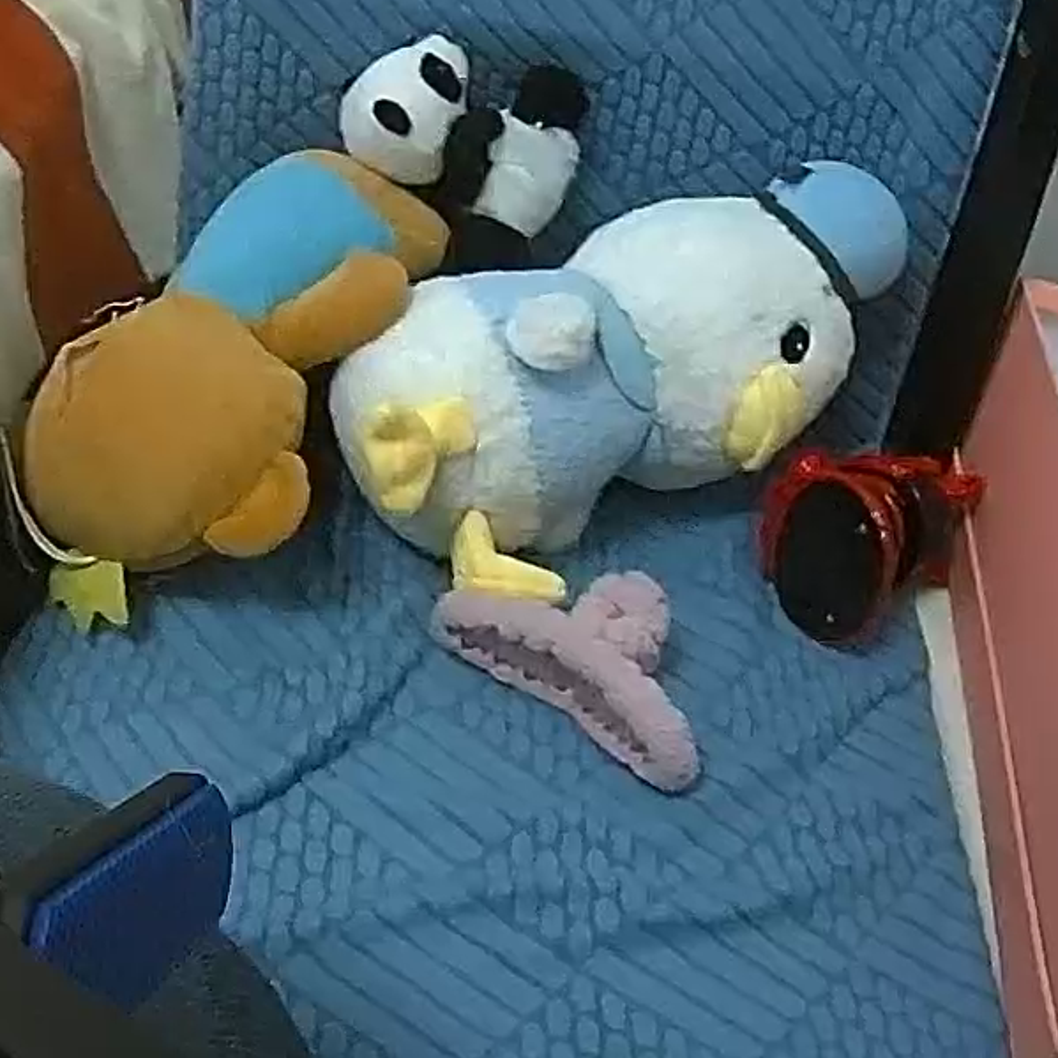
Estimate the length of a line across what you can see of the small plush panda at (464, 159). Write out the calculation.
Real span ≈ 11.0 cm
Opposite edges: (342, 128), (570, 186)
Apparent span = √((570 − 342)² + (186 − 128)²) = 235 px
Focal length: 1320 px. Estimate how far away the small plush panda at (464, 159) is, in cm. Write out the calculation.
Distance = focal length × real span / apparent span = 1320 × 11.0 / 235 = 61.8 cm
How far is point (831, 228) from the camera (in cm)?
58.1
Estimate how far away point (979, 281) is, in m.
0.601
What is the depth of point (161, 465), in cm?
46.3
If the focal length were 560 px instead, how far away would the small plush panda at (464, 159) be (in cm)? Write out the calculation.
Distance = focal length × real span / apparent span = 560 × 11.0 / 235 = 26.2 cm
